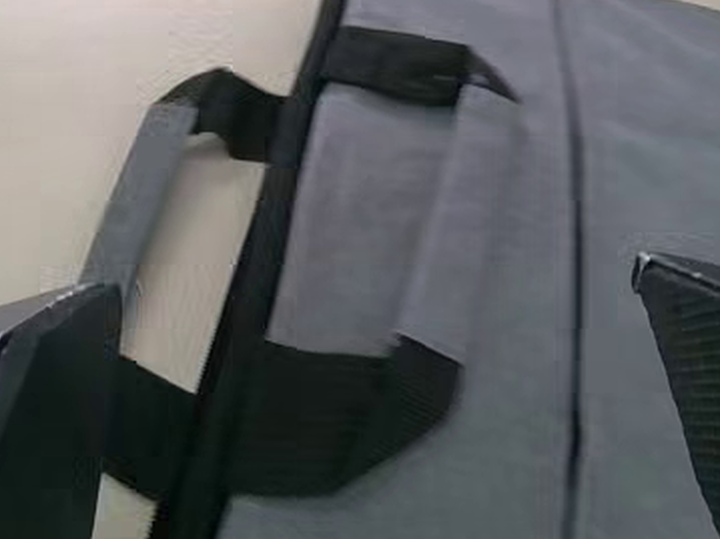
**Question:** What's the spatial distance between the point at (692, 351) and the point at (193, 241), in mm? Answer in JSON.
**Answer:** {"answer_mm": 196}

**Question:** Need to know the nearer one: the point at (692, 351) or the point at (193, 241). Answer in JSON.
**Answer:** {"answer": "point at (692, 351)"}

**Question:** If I'm looking through this camera, how far away is the point at (303, 203), in mm? Answer in JSON.
**Answer:** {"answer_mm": 238}

**Question:** Find the distance between the point at (718, 327) and the point at (97, 291). I need it in mm. Answer in JSON.
**Answer:** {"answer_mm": 71}

**Question:** For this image, determine the depth of the point at (504, 367). I need it in mm. Answer in JSON.
**Answer:** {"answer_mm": 213}

**Question:** How far apart, point to point, are the point at (85, 525) and the point at (303, 203), in mm? Answer in JSON.
**Answer:** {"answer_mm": 163}

**Question:** Find the depth of the point at (718, 327). I need it in mm. Answer in JSON.
**Answer:** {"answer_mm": 87}

**Question:** In this picture, how far from the camera is the point at (97, 291), in mm? Answer in JSON.
**Answer:** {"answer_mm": 97}

